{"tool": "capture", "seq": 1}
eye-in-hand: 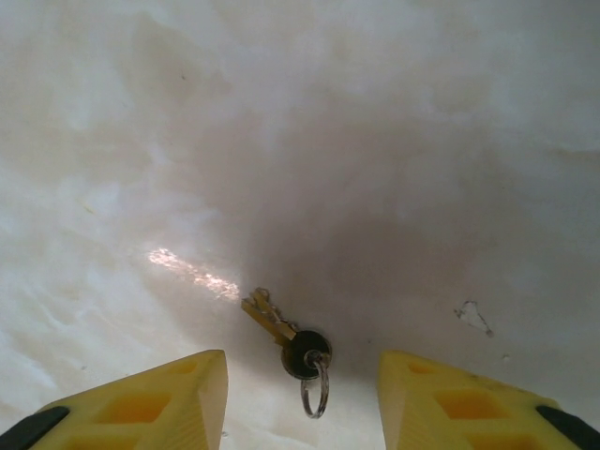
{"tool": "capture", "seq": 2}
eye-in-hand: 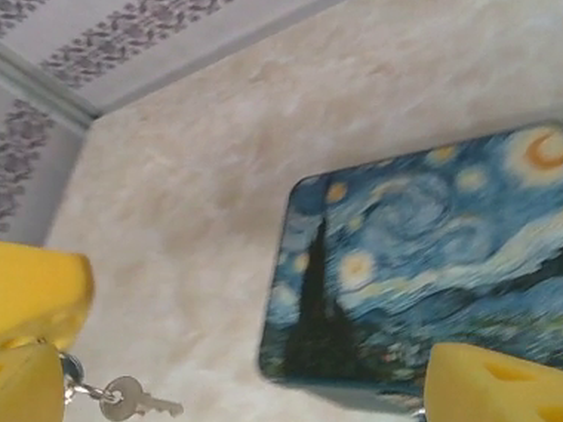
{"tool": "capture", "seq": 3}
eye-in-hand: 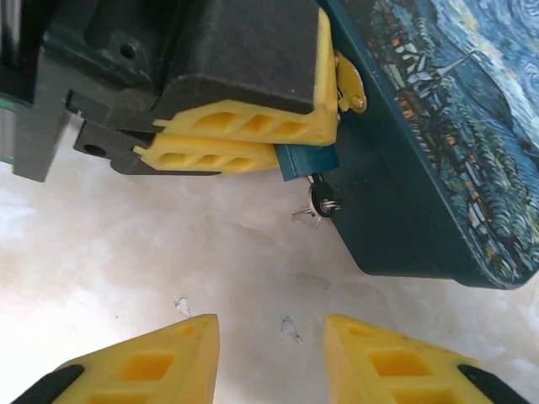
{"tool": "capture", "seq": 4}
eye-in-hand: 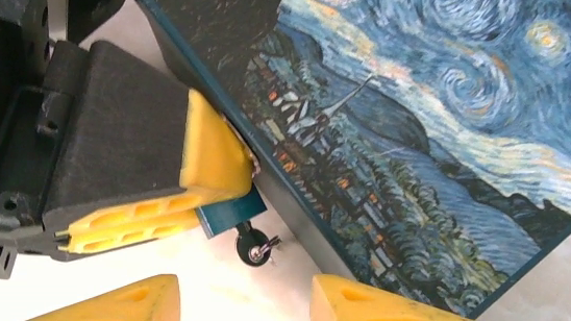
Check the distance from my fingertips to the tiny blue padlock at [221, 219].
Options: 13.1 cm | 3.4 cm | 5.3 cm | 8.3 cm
5.3 cm
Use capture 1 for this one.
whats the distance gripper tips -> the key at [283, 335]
1.5 cm
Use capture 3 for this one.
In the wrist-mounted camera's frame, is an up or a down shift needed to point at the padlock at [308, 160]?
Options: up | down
up
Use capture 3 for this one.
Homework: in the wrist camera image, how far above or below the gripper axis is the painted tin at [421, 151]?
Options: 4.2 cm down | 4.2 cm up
4.2 cm up
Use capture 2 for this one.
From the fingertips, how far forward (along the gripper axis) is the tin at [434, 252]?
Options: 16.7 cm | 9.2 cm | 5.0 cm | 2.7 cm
16.7 cm
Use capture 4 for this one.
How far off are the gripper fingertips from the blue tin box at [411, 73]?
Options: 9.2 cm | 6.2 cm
9.2 cm
